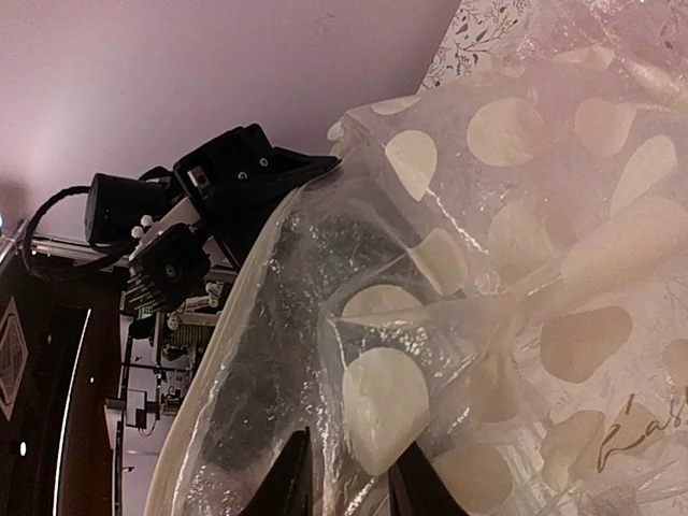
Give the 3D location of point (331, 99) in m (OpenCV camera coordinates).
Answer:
(-0.027, -0.305, 0.671)

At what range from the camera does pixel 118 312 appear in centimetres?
83.4

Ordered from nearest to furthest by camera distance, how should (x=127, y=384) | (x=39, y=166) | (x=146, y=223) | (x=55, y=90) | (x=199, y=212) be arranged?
(x=199, y=212)
(x=146, y=223)
(x=55, y=90)
(x=39, y=166)
(x=127, y=384)

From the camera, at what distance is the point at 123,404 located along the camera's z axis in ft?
9.888

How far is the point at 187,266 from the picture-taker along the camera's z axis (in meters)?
0.199

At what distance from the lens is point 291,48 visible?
1.932 feet

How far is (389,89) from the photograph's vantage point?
686mm

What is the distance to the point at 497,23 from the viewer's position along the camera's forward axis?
18.49 inches

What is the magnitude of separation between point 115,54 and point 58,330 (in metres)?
4.450

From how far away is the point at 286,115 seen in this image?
2.179 ft

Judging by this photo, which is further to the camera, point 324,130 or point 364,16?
point 324,130

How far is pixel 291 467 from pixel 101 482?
431.7 cm

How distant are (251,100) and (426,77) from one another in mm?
332

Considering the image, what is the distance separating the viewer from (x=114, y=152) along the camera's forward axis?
590mm

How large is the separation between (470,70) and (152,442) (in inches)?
154.90

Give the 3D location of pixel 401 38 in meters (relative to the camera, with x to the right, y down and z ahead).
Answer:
(0.109, -0.427, 0.626)

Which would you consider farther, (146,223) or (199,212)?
(146,223)

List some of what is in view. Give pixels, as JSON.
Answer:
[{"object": "zipper", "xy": [212, 366]}]
